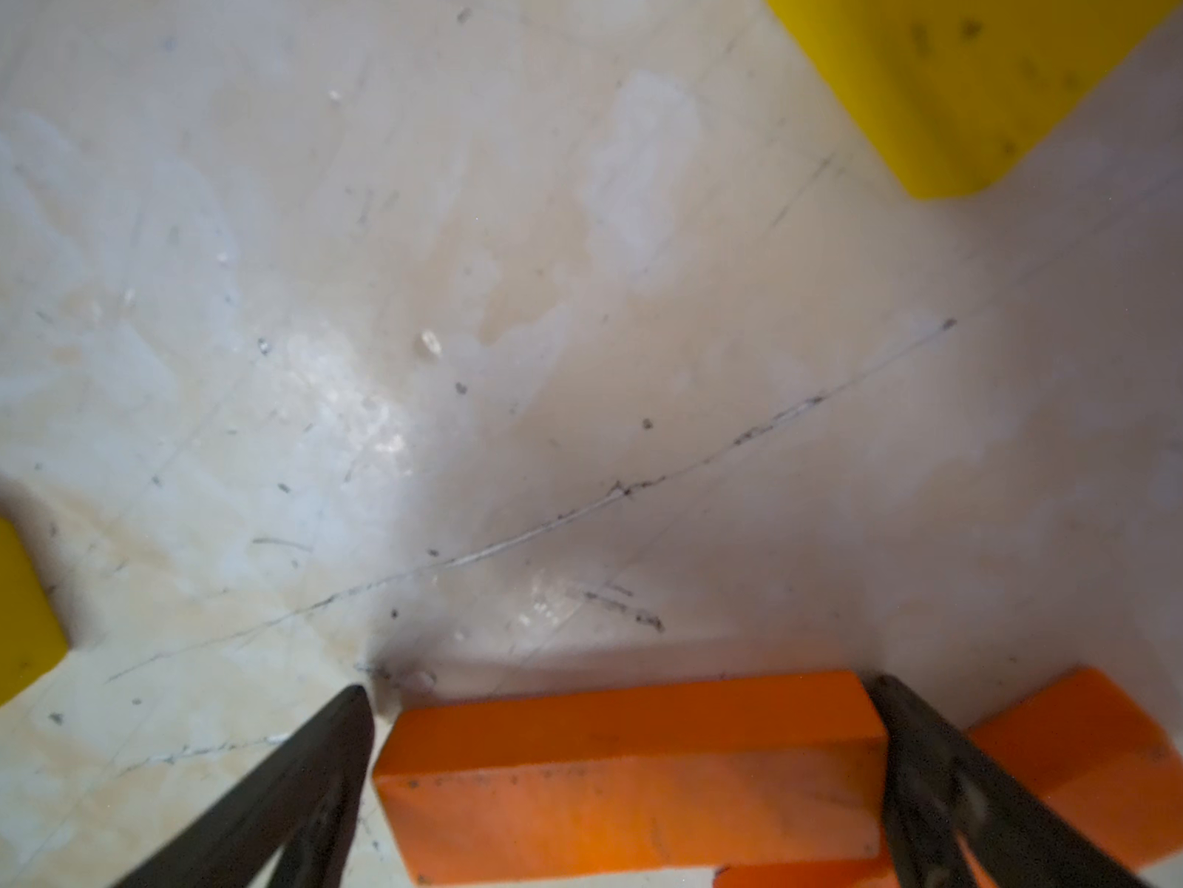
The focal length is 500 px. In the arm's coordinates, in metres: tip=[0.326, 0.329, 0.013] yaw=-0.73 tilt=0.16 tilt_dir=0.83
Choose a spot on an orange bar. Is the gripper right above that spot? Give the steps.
Orange bar: at (629, 777)
Where the gripper would land: (606, 723)
Error right in the image ≈ 0.004 m
Error up in the image ≈ 0.001 m
Image right, in the arm's axes = (cos(yaw), sin(yaw)) = (cos(-0.73), sin(-0.73)) = (0.745, -0.667)
Image up, in the arm's axes = (-sin(yaw), cos(yaw)) = (0.667, 0.745)
Move = error right · image right + error up · image up = 0.004 · (0.745, -0.667) + 0.001 · (0.667, 0.745) = (0.004, -0.002) m
New position = tip + move = (0.326, 0.329) + (0.004, -0.002) = (0.330, 0.327) m
Length of the move = √(0.004² + (-0.002)²) = 0.004 m
Lined up (within 0.02 m)? 0.004 < 0.02, so yes
